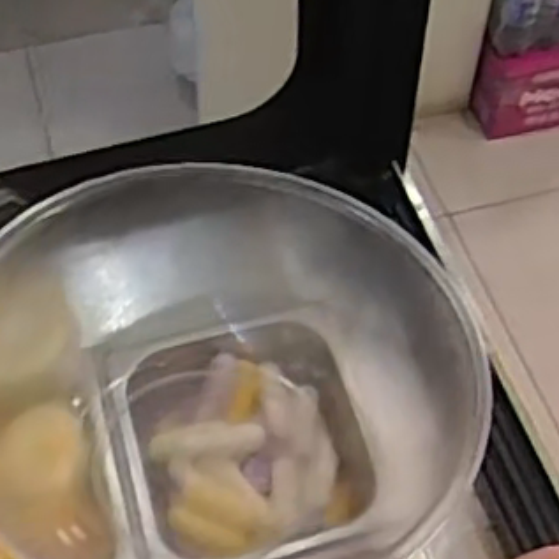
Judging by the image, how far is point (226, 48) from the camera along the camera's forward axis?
3.616ft

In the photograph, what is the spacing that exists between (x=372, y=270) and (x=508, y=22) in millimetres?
1065

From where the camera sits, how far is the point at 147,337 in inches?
27.79

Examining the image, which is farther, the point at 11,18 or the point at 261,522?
the point at 11,18

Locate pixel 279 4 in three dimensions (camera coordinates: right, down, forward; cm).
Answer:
(0.0, -28.7, 110.2)

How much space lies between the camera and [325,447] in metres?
0.680

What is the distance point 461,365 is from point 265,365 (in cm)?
12.8

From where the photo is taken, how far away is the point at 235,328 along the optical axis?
709 millimetres

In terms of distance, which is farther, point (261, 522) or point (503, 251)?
point (503, 251)

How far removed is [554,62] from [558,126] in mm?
141

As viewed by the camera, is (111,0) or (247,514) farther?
(111,0)

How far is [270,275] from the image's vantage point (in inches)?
28.52

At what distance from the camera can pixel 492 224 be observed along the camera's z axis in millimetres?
1730

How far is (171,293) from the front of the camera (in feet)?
2.370

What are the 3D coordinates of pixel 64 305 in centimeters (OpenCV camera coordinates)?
(-14.4, 1.8, 71.4)

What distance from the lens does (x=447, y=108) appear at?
1883 mm

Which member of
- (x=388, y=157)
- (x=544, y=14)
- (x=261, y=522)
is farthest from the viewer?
(x=544, y=14)

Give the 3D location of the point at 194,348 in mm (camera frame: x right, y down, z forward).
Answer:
(-56, 45, 703)

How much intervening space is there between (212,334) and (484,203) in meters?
1.101

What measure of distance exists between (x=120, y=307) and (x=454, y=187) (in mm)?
1096

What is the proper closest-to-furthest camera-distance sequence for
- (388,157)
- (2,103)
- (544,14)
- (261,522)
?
1. (261,522)
2. (388,157)
3. (544,14)
4. (2,103)

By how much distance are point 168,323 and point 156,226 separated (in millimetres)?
67

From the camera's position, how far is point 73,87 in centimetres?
192.9
